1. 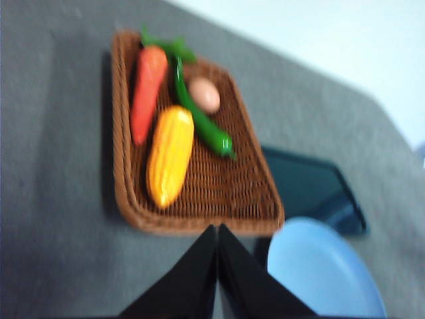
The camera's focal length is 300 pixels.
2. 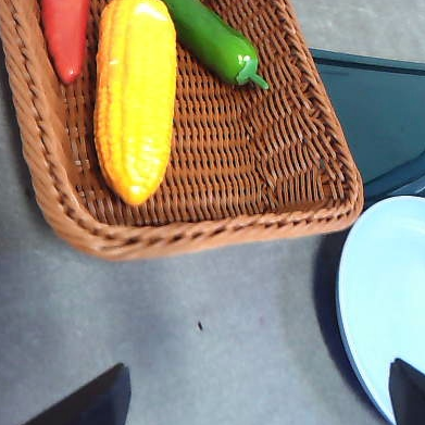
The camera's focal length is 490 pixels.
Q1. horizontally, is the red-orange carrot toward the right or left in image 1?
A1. Left.

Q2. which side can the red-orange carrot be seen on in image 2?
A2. Left.

